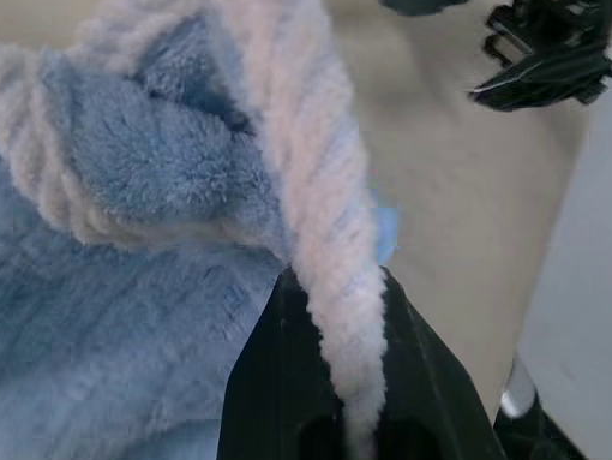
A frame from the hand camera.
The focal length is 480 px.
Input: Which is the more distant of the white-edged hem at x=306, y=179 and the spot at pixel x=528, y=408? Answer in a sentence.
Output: Between the spot at pixel x=528, y=408 and the white-edged hem at x=306, y=179, the one that lies farther from the camera is the spot at pixel x=528, y=408.
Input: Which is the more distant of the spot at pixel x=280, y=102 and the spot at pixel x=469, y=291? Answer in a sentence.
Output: Between the spot at pixel x=469, y=291 and the spot at pixel x=280, y=102, the one that lies farther from the camera is the spot at pixel x=469, y=291.
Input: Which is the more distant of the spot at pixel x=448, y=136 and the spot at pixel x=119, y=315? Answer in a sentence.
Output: Between the spot at pixel x=119, y=315 and the spot at pixel x=448, y=136, the one that lies farther from the camera is the spot at pixel x=448, y=136.
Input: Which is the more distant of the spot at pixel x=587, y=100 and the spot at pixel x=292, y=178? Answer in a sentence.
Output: Between the spot at pixel x=292, y=178 and the spot at pixel x=587, y=100, the one that lies farther from the camera is the spot at pixel x=587, y=100.
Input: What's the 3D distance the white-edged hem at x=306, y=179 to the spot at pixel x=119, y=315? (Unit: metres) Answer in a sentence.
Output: Between the white-edged hem at x=306, y=179 and the spot at pixel x=119, y=315, the distance is 0.059 m.
